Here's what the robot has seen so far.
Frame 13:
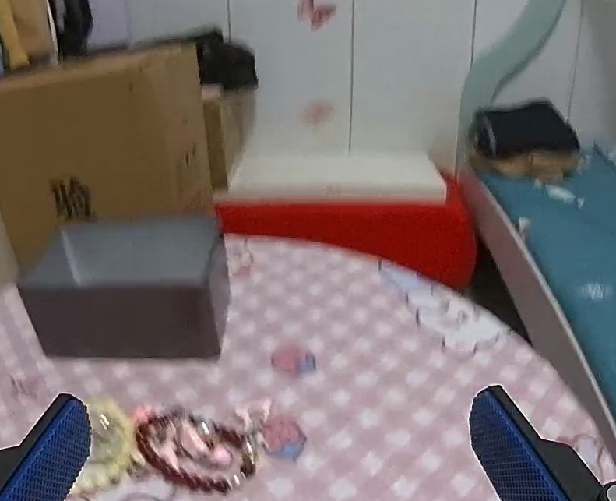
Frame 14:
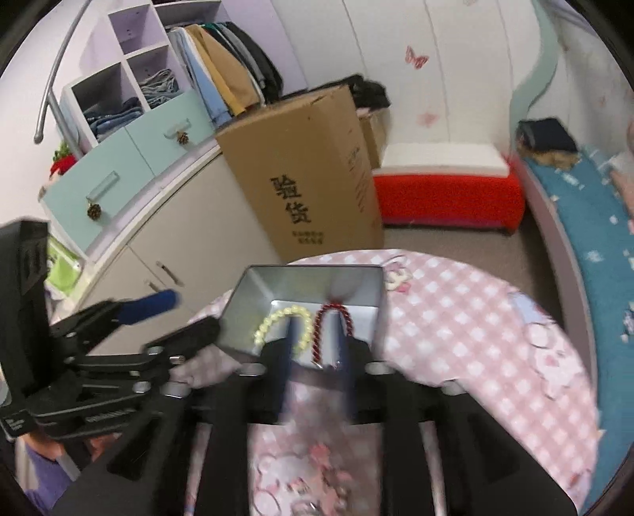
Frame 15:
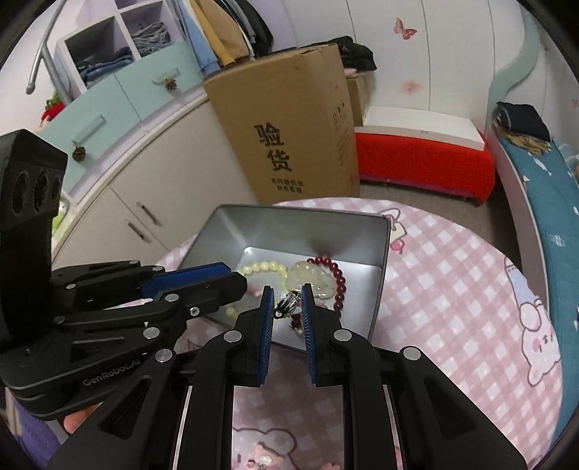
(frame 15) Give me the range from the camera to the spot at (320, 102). approximately 590 mm
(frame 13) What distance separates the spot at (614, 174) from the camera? approximately 1423 mm
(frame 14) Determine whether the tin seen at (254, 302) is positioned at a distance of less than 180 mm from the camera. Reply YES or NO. NO
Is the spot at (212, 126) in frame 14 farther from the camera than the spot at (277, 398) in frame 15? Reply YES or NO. YES
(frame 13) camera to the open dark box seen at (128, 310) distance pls approximately 308 mm
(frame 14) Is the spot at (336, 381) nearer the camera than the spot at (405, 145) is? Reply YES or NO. YES
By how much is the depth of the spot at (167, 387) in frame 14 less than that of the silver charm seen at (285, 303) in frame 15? 61 mm
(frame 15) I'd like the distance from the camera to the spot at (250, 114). approximately 710 mm
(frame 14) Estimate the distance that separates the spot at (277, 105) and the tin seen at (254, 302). approximately 907 mm
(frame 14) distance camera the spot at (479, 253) approximately 1031 mm
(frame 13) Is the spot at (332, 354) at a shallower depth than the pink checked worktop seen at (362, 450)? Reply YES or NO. NO
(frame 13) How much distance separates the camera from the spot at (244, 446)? approximately 266 mm
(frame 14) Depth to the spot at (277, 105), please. approximately 846 mm
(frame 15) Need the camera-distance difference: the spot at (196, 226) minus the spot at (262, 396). approximately 712 mm
